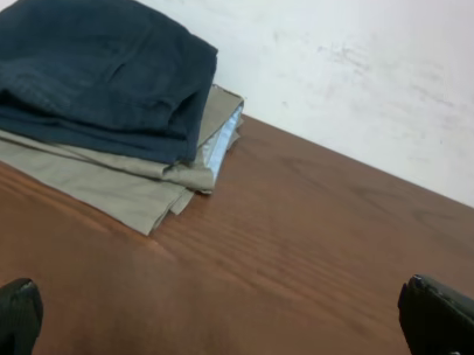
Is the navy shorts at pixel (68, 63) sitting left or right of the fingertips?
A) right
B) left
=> B
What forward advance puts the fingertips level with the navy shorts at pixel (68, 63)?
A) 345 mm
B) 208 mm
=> A
